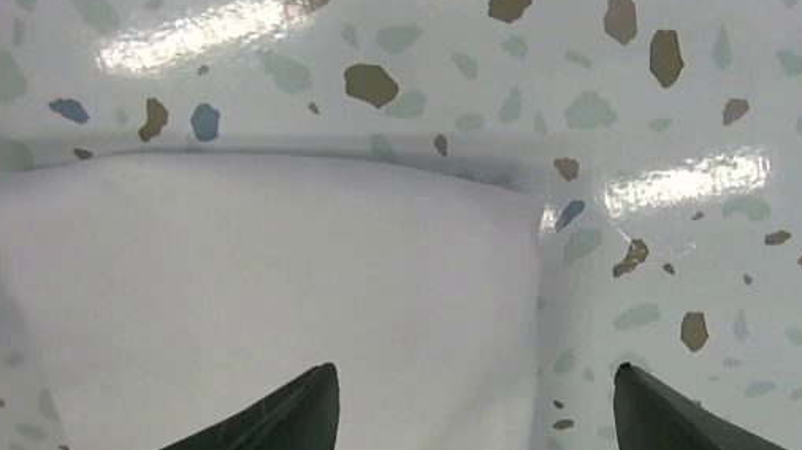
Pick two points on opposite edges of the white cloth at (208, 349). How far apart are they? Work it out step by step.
Real size ≈ 23.7 cm
Edge pixels: (32, 337), (537, 373)
Size in pixels = √((537 - 32)² + (373 - 337)²) = 506 px
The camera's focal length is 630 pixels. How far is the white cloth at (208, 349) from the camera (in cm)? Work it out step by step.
Depth = focal length · real size / size in pixels = 630 · 23.7 / 506 = 29.5 cm
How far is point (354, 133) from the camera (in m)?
0.252
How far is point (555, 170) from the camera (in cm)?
25.3
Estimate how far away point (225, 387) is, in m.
0.296
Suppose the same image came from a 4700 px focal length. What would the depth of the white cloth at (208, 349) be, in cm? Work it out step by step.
Depth = focal length · real size / size in pixels = 4700 · 23.7 / 506 = 220.1 cm
